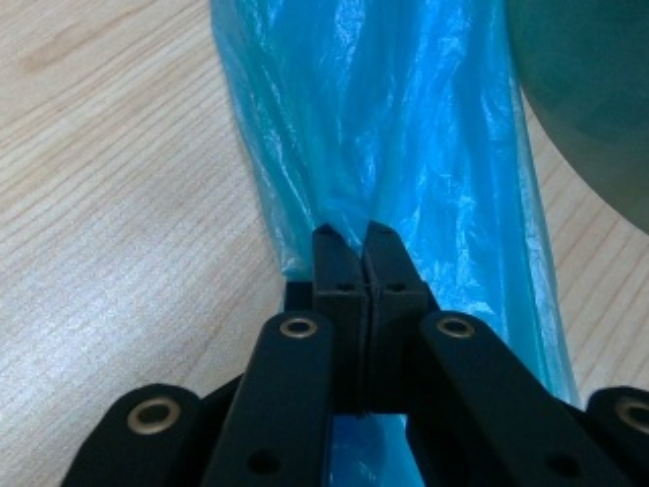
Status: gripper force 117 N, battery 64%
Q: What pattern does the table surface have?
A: Light wood grain lines
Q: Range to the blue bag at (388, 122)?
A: 11.3 cm.
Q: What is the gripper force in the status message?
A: 117 N
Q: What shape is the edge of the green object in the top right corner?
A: Its visible edge is curved and rounded.
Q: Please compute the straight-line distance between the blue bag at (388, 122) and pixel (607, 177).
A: 6.3 cm.
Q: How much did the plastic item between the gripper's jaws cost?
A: I can't tell its price from a photo.
